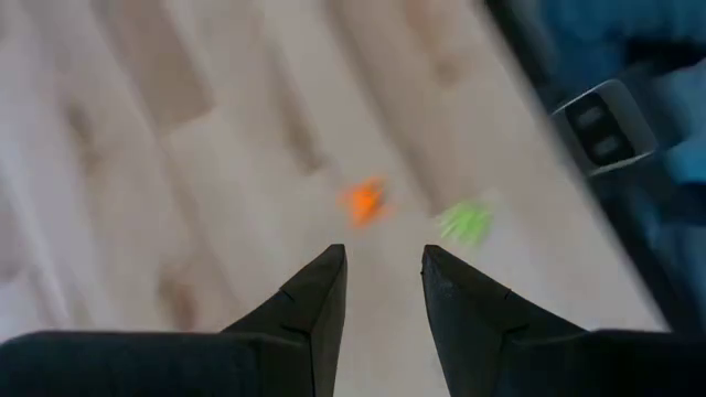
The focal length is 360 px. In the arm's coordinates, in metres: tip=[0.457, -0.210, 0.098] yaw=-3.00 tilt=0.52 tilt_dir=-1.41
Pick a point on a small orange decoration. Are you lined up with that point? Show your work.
Small orange decoration: pixel (364, 199)
Spot straight below the gripper: (375, 264)
Error right in the picture: about -0.007 m
Error up in the picture: about 0.038 m
Picture right, in the arm's axes = (cos(yaw), sin(yaw)) = (cos(-3.00), sin(-3.00)) = (-0.990, -0.141)
Picture up, in the arm's axes = (-sin(yaw), cos(yaw)) = (0.141, -0.990)
Move = error right * picture right + error up * picture up = -0.007 * (-0.990, -0.141) + 0.038 * (0.141, -0.990) = (0.012, -0.037) m
New position = tip + move = (0.457, -0.210) + (0.012, -0.037) = (0.469, -0.247) m
Length of the move = sqrt(0.012^2 + (-0.037)^2) = 0.039 m
Lined up (within 0.02 m)? 0.039 >= 0.02, so no
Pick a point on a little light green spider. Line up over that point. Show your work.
Little light green spider: pixel (467, 220)
Spot straight below the gripper: (375, 264)
Error right in the picture: about 0.055 m
Error up in the picture: about 0.026 m
Picture right, in the arm's axes = (cos(yaw), sin(yaw)) = (cos(-3.00), sin(-3.00)) = (-0.990, -0.141)
Picture up, in the arm's axes = (-sin(yaw), cos(yaw)) = (0.141, -0.990)
Move = error right * picture right + error up * picture up = 0.055 * (-0.990, -0.141) + 0.026 * (0.141, -0.990) = (-0.051, -0.033) m
New position = tip + move = (0.457, -0.210) + (-0.051, -0.033) = (0.406, -0.243) m
Length of the move = sqrt((-0.051)^2 + (-0.033)^2) = 0.061 m
Lined up already (within 0.02 m)? 0.061 >= 0.02, so no
